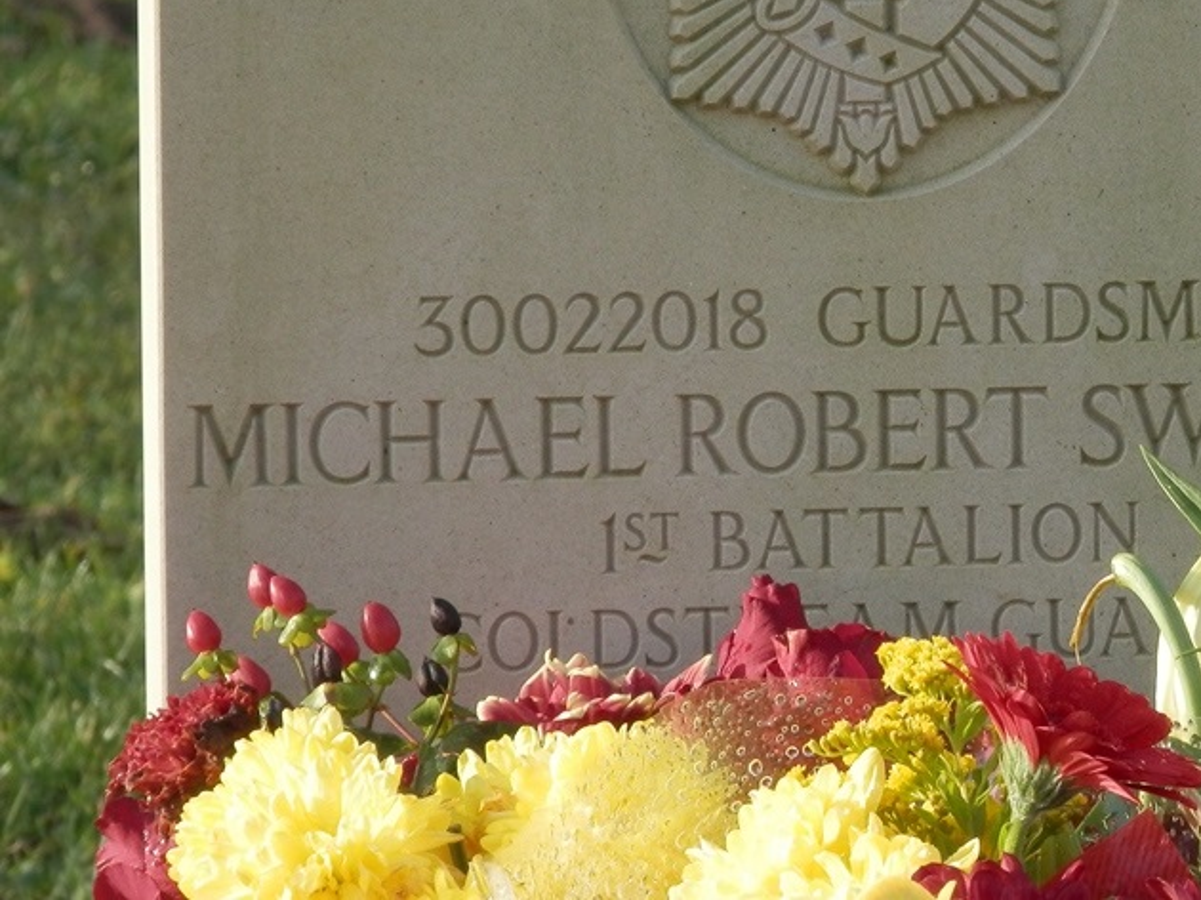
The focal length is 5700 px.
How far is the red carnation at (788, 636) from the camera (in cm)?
477.3
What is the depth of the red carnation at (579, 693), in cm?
457.8
